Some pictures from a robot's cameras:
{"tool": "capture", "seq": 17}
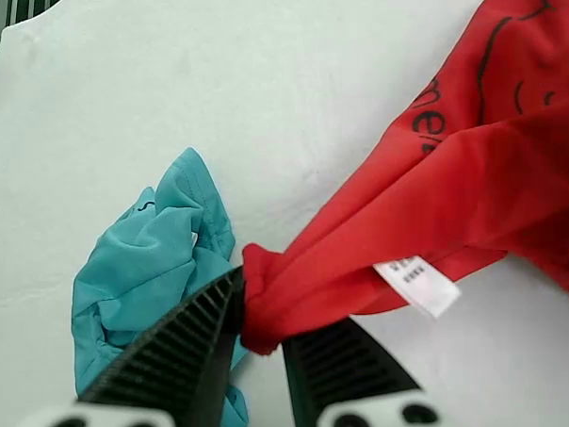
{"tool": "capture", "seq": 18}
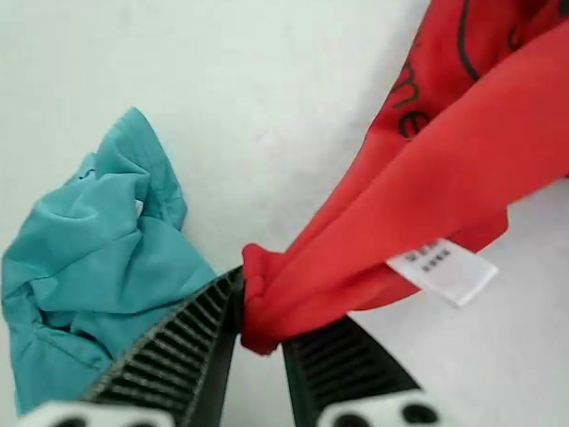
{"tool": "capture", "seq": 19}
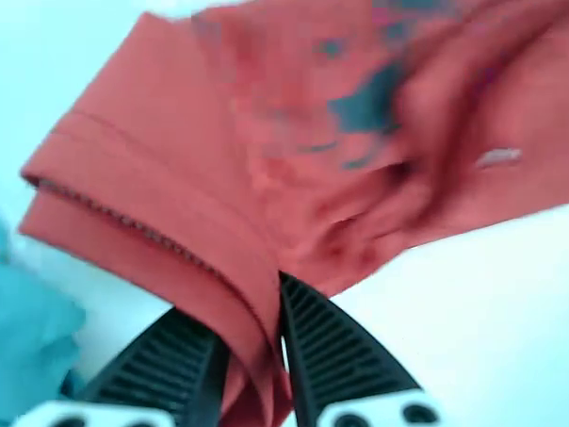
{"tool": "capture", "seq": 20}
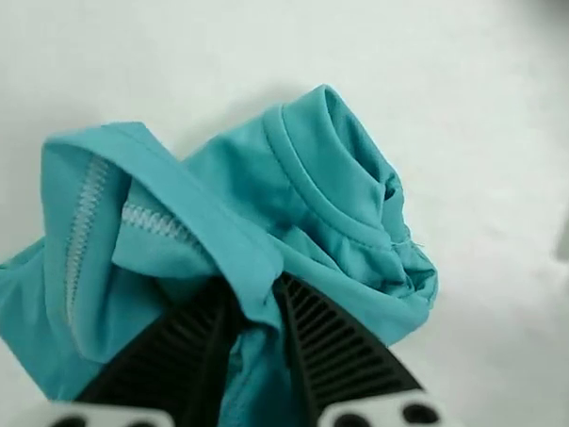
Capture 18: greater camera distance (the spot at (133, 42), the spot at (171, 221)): The spot at (133, 42)
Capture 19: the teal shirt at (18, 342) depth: 0.21 metres
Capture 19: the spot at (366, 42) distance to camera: 0.18 metres
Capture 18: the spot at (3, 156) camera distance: 0.36 metres
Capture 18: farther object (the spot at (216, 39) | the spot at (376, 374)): The spot at (216, 39)
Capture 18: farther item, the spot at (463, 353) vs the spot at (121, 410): The spot at (463, 353)
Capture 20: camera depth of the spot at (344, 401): 0.08 metres
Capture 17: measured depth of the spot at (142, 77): 0.38 metres
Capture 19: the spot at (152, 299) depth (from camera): 0.23 metres
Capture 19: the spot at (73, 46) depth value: 0.18 metres
